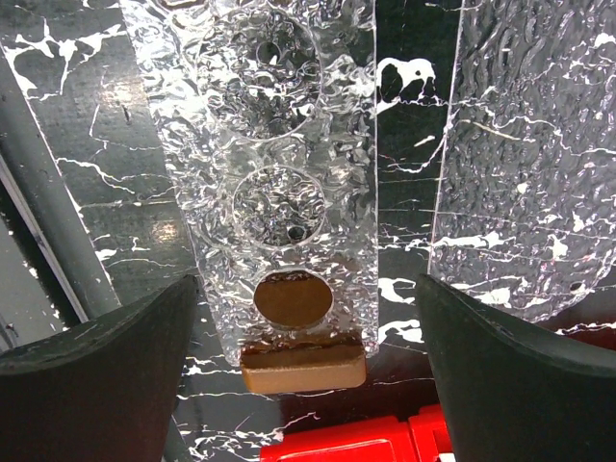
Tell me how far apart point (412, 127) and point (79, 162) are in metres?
0.180

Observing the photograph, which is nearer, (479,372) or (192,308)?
(479,372)

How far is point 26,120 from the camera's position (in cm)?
19.3

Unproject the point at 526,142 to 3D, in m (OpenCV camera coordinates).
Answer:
(0.115, -0.049, 0.200)

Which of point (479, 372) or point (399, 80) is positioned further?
point (399, 80)

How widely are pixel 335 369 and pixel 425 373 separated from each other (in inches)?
5.98

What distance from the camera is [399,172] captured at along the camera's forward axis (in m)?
0.208

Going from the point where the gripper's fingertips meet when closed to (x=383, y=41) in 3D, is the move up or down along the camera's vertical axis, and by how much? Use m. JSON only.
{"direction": "up", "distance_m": 0.110}

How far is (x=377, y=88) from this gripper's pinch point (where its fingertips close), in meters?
0.104

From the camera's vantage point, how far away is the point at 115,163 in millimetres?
204

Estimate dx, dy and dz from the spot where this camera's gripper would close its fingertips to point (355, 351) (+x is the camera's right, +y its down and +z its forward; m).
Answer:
(0.022, 0.035, 0.027)

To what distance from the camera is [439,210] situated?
21.9 cm

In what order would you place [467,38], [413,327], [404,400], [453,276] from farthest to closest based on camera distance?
1. [404,400]
2. [413,327]
3. [453,276]
4. [467,38]

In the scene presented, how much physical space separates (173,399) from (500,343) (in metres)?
0.099

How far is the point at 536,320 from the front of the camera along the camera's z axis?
26.5cm

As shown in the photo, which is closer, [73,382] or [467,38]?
[73,382]

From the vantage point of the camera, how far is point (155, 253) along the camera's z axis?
23.4 cm

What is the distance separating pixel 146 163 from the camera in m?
0.204

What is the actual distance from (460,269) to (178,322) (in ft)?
0.595

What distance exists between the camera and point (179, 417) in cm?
32.0

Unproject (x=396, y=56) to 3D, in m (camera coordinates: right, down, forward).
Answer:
(0.040, -0.085, 0.178)

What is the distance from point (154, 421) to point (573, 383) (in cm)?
10.3

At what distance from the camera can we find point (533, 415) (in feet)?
0.235

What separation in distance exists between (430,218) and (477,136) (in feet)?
0.172

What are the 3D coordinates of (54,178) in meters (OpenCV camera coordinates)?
(-0.145, -0.032, 0.210)

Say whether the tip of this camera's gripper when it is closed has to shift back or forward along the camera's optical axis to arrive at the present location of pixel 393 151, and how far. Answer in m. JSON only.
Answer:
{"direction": "forward", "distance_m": 0.053}

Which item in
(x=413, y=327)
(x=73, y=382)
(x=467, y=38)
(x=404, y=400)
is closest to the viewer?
(x=73, y=382)
